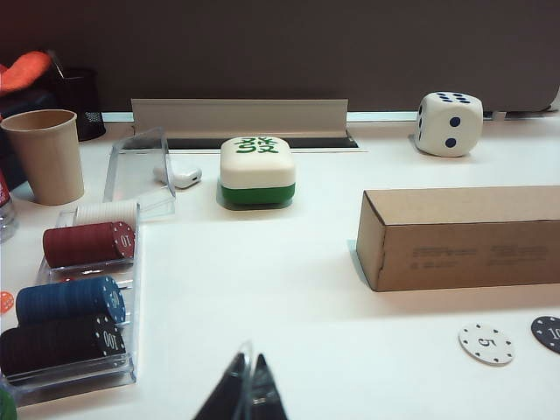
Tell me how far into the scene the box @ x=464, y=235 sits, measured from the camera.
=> 12.8 in
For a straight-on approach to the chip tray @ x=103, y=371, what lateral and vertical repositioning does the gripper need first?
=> left by 4.2 in, down by 5.1 in
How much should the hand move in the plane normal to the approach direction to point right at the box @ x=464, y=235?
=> right by 6.0 in, down by 3.8 in
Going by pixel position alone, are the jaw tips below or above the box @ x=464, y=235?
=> below
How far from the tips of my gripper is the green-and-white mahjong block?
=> 13.8 in
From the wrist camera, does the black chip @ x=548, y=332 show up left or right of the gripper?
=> right
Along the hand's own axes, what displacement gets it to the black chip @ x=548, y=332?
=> right by 8.2 in, down by 5.9 in, forward by 6.3 in
